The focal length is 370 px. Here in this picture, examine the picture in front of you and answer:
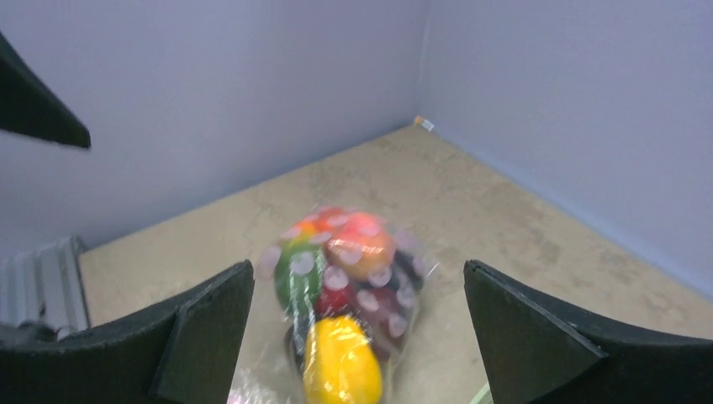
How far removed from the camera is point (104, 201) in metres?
0.574

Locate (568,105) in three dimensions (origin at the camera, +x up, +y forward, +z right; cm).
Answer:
(16.6, 59.3, 33.6)

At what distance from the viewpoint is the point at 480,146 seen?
773 mm

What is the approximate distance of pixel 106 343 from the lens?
0.210 ft

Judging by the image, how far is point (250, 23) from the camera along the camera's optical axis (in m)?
0.561

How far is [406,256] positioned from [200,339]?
1.173 feet

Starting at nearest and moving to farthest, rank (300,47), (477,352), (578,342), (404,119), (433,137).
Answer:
1. (578,342)
2. (477,352)
3. (300,47)
4. (433,137)
5. (404,119)

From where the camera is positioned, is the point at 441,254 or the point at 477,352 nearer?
the point at 477,352

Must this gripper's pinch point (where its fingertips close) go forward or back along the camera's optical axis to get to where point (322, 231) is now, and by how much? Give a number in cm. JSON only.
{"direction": "forward", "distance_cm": 26.5}

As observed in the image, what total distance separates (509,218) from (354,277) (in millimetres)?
365

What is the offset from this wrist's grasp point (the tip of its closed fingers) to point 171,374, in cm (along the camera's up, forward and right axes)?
(-1.2, -6.6, -4.2)

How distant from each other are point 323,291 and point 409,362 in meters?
0.159

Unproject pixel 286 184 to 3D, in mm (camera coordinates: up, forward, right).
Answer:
(42, 691, -145)

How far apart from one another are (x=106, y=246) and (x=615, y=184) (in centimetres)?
81.7

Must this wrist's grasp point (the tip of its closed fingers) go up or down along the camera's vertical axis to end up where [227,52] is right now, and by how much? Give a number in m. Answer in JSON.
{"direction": "up", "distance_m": 0.266}

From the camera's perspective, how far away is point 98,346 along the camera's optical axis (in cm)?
6.2

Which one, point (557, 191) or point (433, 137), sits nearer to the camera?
point (557, 191)

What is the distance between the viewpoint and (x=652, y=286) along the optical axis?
0.523 meters

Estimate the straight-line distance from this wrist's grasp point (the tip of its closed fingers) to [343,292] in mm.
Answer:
220

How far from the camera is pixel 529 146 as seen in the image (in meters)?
0.680

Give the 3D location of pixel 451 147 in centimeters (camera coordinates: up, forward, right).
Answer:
(12.9, 79.7, 19.4)

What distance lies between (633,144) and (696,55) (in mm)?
131

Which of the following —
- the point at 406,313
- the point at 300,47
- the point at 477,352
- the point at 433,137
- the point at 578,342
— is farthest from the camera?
the point at 433,137

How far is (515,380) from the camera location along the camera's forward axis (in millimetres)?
99

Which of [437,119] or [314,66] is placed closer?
[314,66]

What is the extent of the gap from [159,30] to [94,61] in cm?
9.1

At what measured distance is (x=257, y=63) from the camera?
1.978 ft
